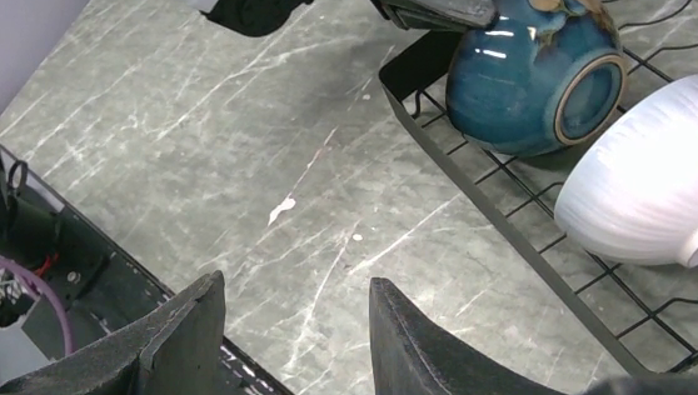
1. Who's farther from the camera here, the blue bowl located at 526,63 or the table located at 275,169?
The table is farther.
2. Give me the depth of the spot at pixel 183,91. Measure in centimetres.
Its depth is about 61.9 centimetres.
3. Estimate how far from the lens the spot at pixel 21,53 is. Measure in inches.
It's about 29.6 inches away.
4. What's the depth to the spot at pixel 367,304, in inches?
Somewhere near 17.0 inches.
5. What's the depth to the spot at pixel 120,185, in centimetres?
Roughly 59.1 centimetres.
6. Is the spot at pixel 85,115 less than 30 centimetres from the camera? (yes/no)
no
